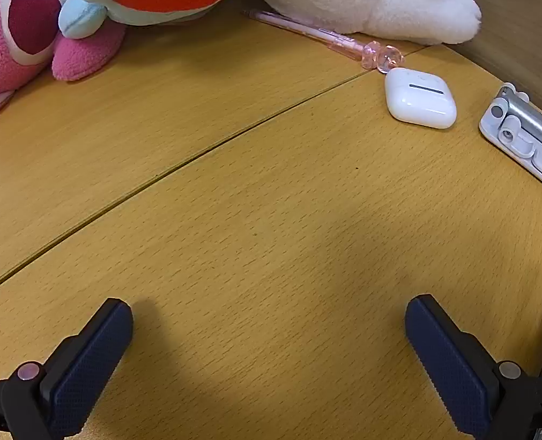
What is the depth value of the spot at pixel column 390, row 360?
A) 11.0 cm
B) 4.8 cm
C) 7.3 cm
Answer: A)
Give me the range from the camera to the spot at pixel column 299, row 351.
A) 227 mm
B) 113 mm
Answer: B)
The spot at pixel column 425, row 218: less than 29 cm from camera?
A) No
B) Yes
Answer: B)
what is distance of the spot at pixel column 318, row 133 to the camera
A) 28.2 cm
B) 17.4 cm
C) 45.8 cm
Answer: B)
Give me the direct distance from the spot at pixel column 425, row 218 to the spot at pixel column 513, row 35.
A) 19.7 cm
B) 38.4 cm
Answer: A)
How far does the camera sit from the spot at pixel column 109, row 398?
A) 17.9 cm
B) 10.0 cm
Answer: B)
